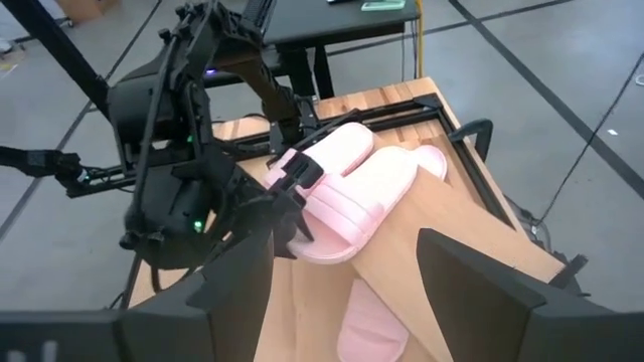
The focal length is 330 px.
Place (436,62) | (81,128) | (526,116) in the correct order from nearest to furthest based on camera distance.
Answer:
(526,116) → (436,62) → (81,128)

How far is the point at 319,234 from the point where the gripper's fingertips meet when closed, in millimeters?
343

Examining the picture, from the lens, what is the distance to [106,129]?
2.689 metres

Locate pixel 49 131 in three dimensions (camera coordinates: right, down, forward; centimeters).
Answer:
(-235.9, -44.6, 283.7)

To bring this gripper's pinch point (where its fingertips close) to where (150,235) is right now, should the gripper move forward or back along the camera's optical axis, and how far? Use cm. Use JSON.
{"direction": "forward", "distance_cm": 14.5}

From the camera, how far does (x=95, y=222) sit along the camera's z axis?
2076mm

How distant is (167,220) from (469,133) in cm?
65.8

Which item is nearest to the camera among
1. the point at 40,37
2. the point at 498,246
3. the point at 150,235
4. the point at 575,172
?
the point at 150,235

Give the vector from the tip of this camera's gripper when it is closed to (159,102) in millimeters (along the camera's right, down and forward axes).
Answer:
(-140, -84, 155)

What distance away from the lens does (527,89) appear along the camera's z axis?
2074mm

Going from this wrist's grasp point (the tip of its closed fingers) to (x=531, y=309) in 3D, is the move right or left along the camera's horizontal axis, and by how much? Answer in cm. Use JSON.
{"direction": "right", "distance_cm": 2.8}

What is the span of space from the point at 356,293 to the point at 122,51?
13.539ft

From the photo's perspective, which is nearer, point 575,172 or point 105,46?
point 575,172

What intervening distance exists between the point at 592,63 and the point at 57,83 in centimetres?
476.1

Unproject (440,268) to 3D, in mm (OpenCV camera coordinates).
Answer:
(34, 24, 89)

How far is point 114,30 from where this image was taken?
410.7 centimetres

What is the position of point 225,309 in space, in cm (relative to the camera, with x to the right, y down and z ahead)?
(-1.8, 2.5, 6.3)

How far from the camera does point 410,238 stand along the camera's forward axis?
447mm

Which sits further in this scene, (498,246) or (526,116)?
(526,116)

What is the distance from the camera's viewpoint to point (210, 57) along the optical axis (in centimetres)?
35.8

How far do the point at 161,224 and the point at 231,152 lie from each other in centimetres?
60.4

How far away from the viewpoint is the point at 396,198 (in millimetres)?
478

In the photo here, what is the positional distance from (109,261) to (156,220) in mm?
1957

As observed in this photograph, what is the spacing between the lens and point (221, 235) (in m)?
0.330

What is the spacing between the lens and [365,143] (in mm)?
549

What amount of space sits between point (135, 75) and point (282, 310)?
17.45 inches

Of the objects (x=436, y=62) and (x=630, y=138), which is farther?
(x=436, y=62)
